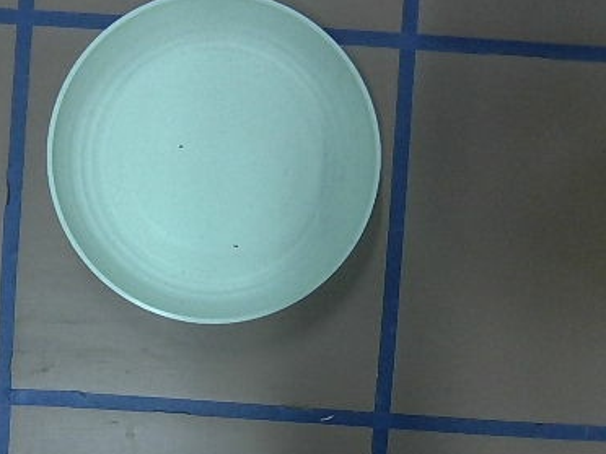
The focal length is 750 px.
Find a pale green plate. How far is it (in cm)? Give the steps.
Pixel: (214, 140)
Endpoints: (49, 157), (380, 157)
Span in pixels = 380 - 49 = 331 px
True span ≈ 19.9 cm
Distance from the camera = focal length × true span / span in pixels = 750 × 19.9 / 331 = 45.1 cm
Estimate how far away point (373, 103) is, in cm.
47.4
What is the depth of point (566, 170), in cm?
47.5
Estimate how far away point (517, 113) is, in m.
0.474
